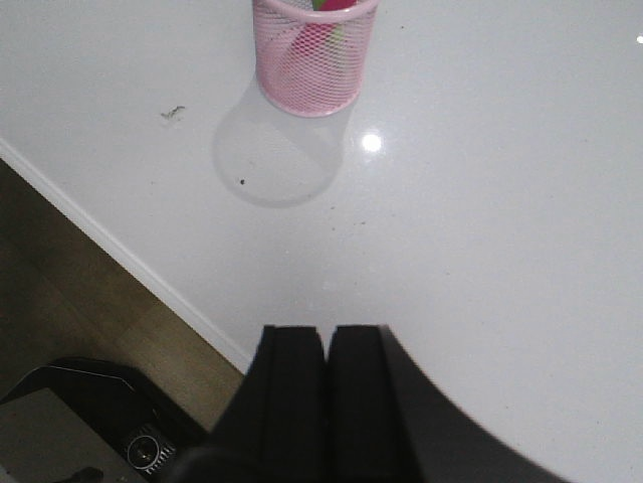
**the camera and the holder at pixel column 313, row 55 less than 0.8 m apart?
[1] No [2] Yes**
2

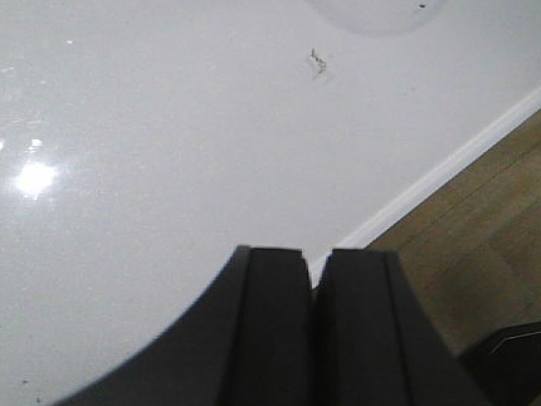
**the camera and point column 34, row 201 less than 0.53 m apart?
[1] No [2] Yes**
2

